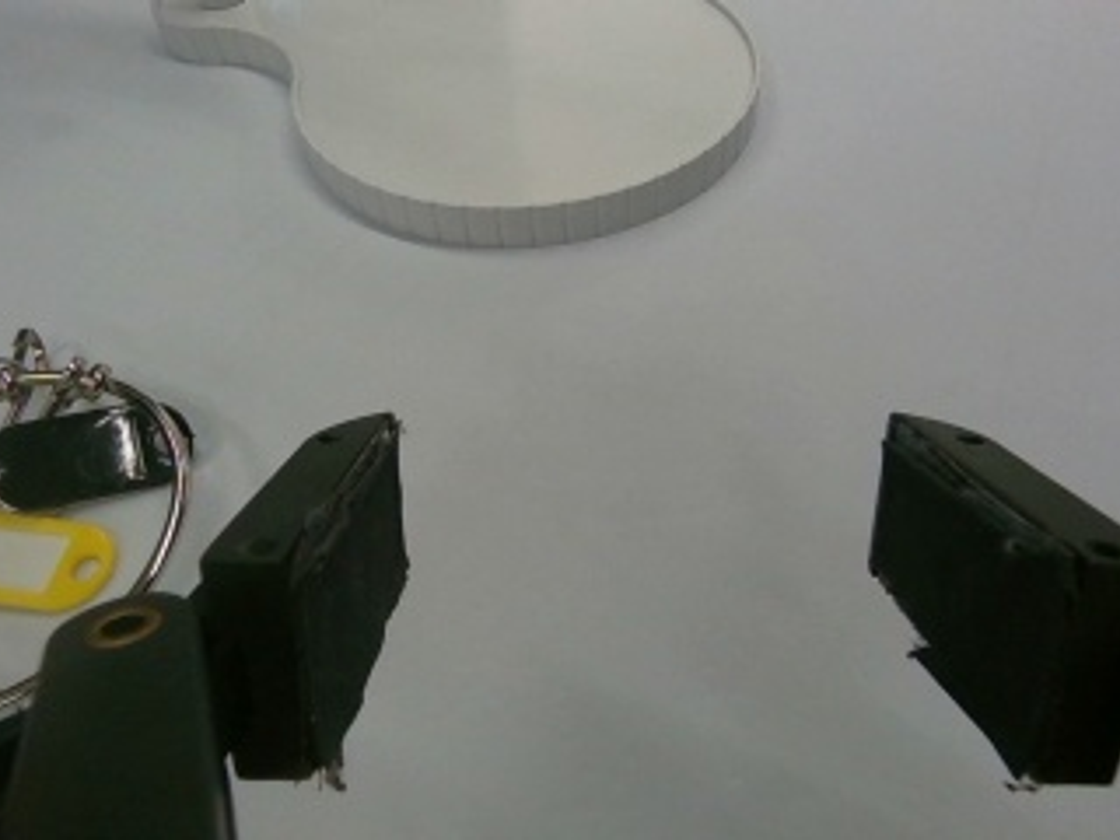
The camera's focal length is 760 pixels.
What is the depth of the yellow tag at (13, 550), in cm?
18.2
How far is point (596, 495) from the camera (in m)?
0.188
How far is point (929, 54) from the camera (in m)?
0.294
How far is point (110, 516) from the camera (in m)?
0.189
